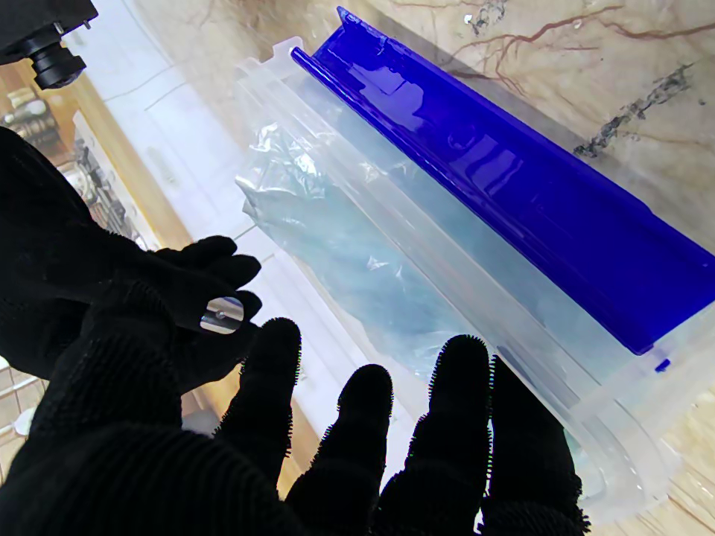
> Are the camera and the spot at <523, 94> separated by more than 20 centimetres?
No.
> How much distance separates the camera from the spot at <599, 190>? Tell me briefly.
11.6 centimetres from the camera.
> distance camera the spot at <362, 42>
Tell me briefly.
Depth: 16.1 centimetres.
